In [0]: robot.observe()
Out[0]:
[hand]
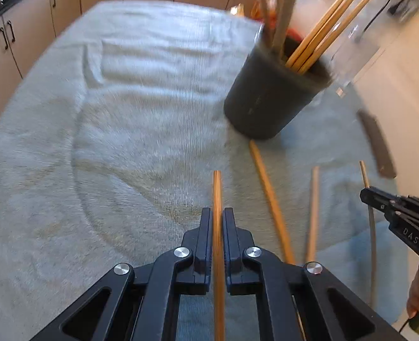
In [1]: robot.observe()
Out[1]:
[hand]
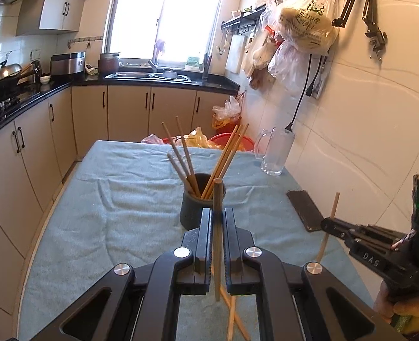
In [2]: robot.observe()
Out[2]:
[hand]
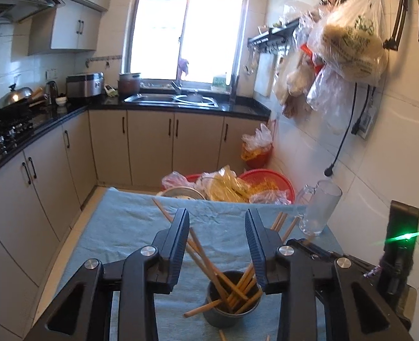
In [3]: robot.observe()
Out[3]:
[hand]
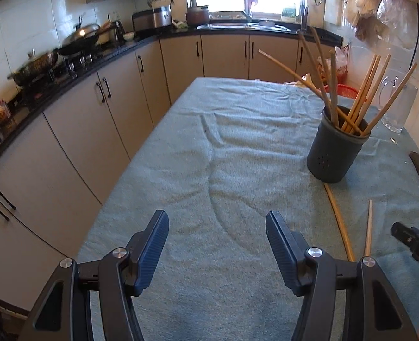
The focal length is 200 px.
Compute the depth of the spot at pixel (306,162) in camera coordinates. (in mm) 303 mm
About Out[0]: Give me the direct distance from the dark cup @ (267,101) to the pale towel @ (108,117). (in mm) 156 mm
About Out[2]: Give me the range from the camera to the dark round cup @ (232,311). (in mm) 241 mm
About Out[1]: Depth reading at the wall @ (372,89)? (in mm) 400 mm
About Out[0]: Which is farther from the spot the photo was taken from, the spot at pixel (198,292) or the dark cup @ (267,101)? the dark cup @ (267,101)
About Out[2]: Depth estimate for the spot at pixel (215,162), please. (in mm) 1573 mm
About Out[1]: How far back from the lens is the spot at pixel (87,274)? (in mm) 254 mm
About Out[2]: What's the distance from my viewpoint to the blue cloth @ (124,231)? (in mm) 437 mm
